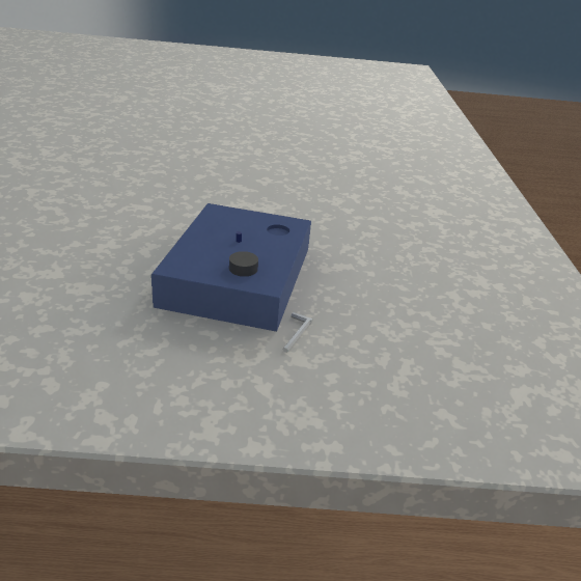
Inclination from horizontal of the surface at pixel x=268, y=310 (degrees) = 90°
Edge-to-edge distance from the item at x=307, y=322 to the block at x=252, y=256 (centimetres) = 0.6 cm
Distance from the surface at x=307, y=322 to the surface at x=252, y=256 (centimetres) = 5.7 cm
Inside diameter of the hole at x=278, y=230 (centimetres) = 1.8 cm
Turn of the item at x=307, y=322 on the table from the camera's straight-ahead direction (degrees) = 23°
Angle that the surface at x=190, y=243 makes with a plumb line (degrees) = 90°
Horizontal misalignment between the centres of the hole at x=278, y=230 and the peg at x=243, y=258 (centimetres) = 6.3 cm
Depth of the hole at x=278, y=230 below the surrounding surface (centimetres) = 0.3 cm
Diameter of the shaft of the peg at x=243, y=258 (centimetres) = 2.0 cm
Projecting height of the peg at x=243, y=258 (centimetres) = 0.8 cm
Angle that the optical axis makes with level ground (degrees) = 34°
